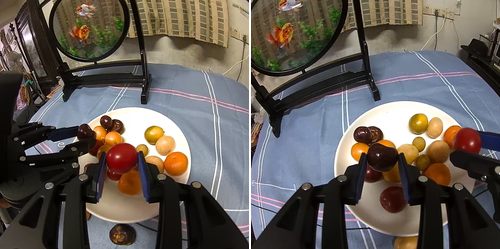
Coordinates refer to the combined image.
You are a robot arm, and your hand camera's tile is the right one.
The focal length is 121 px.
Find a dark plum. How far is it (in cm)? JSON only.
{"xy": [382, 159], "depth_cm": 10.9}
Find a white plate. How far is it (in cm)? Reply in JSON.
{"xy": [392, 110], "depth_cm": 25.5}
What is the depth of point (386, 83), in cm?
34.1
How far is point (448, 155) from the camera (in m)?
0.18
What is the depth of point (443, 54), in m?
0.44
